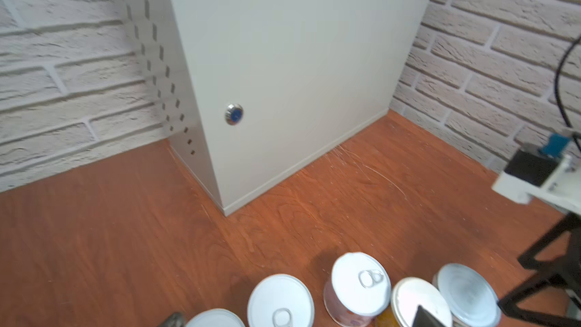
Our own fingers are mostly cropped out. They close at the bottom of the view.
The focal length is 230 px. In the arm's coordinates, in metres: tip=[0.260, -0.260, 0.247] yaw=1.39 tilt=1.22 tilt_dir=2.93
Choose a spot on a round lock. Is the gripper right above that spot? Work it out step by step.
Round lock: pixel (234, 111)
Spot straight below the gripper: below the image
Offset right in the image ≈ -0.074 m
Offset up in the image ≈ 0.241 m
Image right, in the arm's axes = (cos(yaw), sin(yaw)) = (cos(1.39), sin(1.39)) = (0.180, 0.984)
Image up, in the arm's axes = (-sin(yaw), cos(yaw)) = (-0.984, 0.180)
Move = offset right · image right + offset up · image up = -0.074 · (0.180, 0.984) + 0.241 · (-0.984, 0.180) = (-0.250, -0.029) m
Target = tip + move = (0.260, -0.260) + (-0.250, -0.029) = (0.010, -0.289) m
Distance to move = √((-0.250)² + (-0.029)²) = 0.252 m
Lined up (within 0.02 m)? 0.252 ≥ 0.02, so no
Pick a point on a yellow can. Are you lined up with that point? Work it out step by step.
Yellow can: pixel (413, 291)
Spot straight below the gripper: below the image
Offset right in the image ≈ 0.153 m
Offset up in the image ≈ 0.077 m
Image right, in the arm's axes = (cos(yaw), sin(yaw)) = (cos(1.39), sin(1.39)) = (0.180, 0.984)
Image up, in the arm's axes = (-sin(yaw), cos(yaw)) = (-0.984, 0.180)
Move = offset right · image right + offset up · image up = 0.153 · (0.180, 0.984) + 0.077 · (-0.984, 0.180) = (-0.048, 0.164) m
Target = tip + move = (0.260, -0.260) + (-0.048, 0.164) = (0.212, -0.096) m
Distance to move = √((-0.048)² + 0.164²) = 0.171 m
Lined up (within 0.02 m)? 0.171 ≥ 0.02, so no
